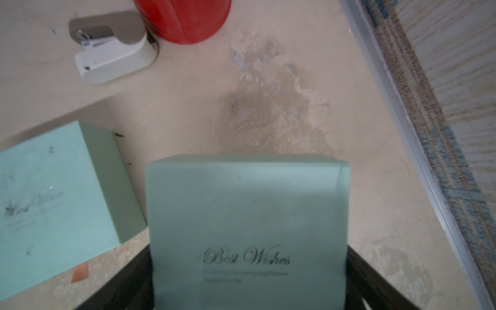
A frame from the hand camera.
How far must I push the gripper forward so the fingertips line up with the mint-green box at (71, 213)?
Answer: The along-axis distance from the fingertips to the mint-green box at (71, 213) works out to 2.8 cm.
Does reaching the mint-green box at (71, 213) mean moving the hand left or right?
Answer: The side of the gripper that the mint-green box at (71, 213) is on is the left.
